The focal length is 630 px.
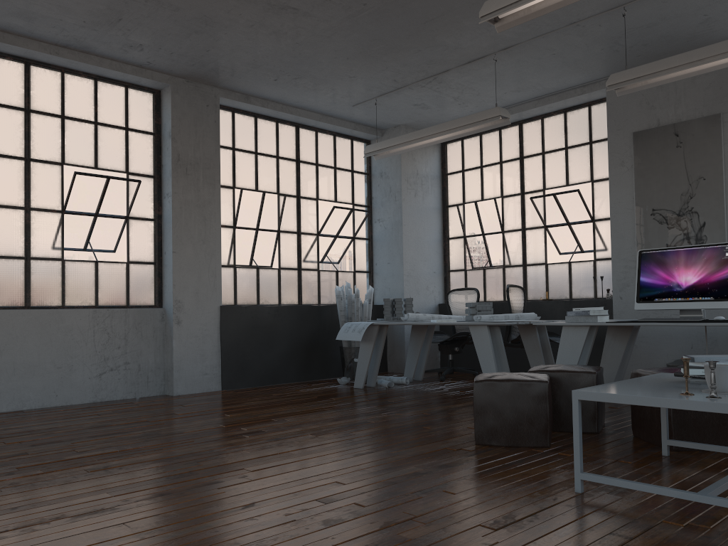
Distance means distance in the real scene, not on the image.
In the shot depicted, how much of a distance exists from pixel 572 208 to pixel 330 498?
5489 mm

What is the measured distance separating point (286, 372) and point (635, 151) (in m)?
4.48

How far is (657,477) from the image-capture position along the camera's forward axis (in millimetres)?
2982

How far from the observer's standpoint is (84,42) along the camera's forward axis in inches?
222

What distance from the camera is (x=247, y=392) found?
6.48 m

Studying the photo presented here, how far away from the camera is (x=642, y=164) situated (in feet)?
21.3

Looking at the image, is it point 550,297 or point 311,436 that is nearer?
point 311,436

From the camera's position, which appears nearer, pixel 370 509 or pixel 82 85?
pixel 370 509

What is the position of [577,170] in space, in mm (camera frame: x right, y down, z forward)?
(2496, -1406, 7364)

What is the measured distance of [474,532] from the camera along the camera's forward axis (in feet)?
7.51

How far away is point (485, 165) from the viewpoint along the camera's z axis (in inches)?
327

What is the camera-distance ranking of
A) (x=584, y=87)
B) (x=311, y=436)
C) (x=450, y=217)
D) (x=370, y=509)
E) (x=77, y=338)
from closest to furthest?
(x=370, y=509), (x=311, y=436), (x=77, y=338), (x=584, y=87), (x=450, y=217)

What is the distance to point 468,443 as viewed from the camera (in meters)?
3.82

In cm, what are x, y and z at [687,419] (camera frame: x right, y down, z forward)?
(179, 71, 349)

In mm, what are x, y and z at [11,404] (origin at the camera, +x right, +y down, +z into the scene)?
(-3072, 997, 5496)

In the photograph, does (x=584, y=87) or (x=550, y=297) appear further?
(x=550, y=297)

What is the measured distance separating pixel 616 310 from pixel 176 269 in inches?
182

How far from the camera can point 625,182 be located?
6626mm

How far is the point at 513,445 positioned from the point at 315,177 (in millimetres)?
5164

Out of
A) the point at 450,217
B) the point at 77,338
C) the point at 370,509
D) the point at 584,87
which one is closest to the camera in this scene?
the point at 370,509

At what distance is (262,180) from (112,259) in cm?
1076

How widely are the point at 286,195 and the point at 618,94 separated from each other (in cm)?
395

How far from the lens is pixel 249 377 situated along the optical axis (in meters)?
6.93
